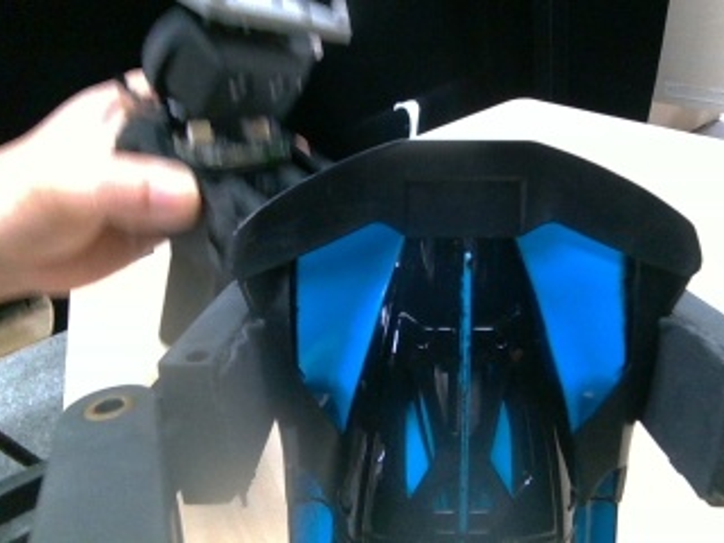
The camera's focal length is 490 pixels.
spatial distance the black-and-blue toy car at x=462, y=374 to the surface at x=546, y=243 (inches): 1.0
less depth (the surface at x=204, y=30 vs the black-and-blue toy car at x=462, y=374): black-and-blue toy car at x=462, y=374
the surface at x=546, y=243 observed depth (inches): 2.8
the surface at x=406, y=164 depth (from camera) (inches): 2.6
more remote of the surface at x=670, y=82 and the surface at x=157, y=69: surface at x=670, y=82
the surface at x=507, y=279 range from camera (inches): 3.1
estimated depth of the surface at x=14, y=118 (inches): 30.3
